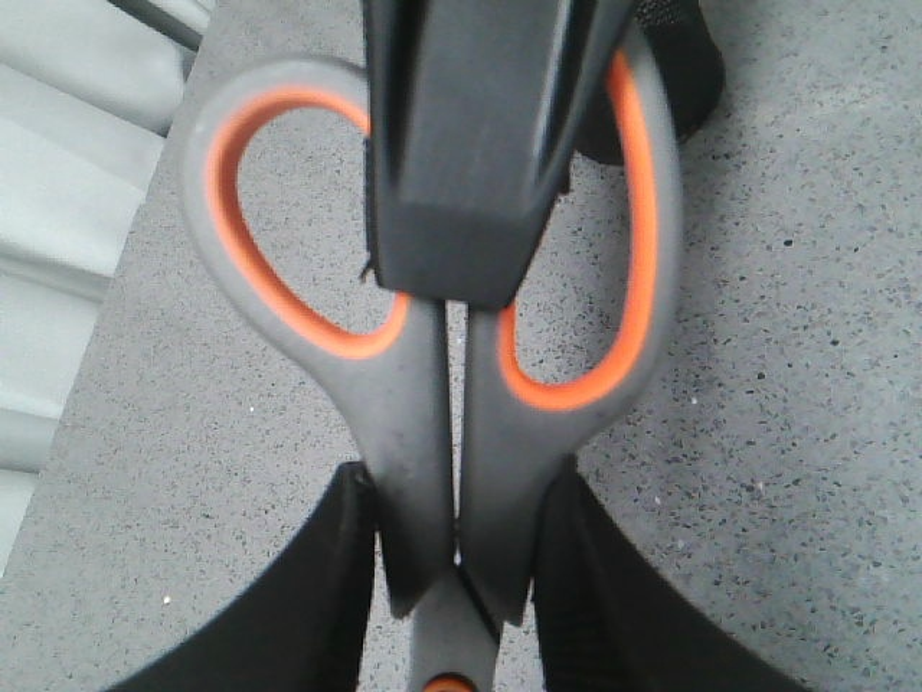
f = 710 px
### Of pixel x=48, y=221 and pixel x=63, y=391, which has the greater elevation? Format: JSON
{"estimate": "pixel x=48, y=221"}

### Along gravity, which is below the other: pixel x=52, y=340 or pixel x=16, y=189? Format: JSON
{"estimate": "pixel x=52, y=340"}

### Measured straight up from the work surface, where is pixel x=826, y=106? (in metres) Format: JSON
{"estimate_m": 0.000}

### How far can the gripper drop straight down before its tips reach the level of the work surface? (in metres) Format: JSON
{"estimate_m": 0.192}

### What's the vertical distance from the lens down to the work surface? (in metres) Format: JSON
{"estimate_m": 0.295}

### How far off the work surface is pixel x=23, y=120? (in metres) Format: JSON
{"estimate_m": 0.102}

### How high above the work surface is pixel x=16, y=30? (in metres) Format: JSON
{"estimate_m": 0.117}

